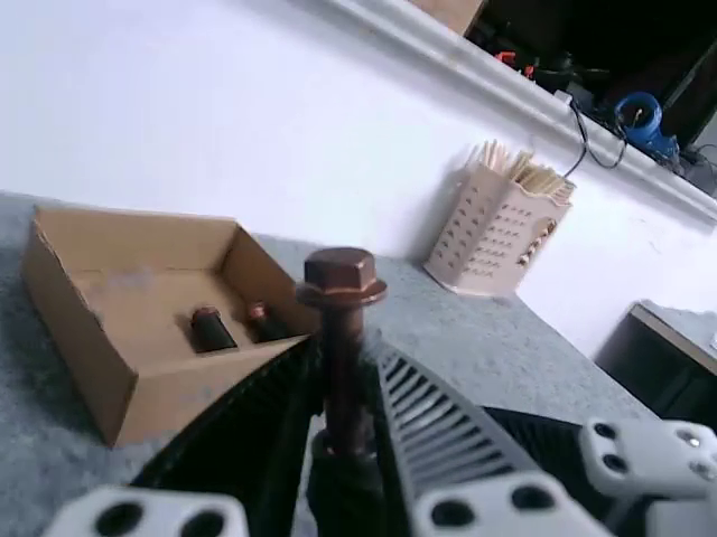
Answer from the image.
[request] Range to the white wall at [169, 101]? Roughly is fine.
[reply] Its depth is about 0.43 m.
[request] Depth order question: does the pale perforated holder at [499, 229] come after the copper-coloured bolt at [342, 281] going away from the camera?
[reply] yes
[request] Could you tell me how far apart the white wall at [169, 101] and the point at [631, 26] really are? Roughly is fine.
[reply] Straight line: 1.02 m.
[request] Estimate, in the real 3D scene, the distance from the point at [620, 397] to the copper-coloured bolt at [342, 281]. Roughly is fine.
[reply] Estimated: 0.59 m.
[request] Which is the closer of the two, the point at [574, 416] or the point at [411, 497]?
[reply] The point at [411, 497] is closest.
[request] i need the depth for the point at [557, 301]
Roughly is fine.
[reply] The point at [557, 301] sits about 0.96 m away.
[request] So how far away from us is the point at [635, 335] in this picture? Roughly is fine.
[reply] 1.19 m, roughly.
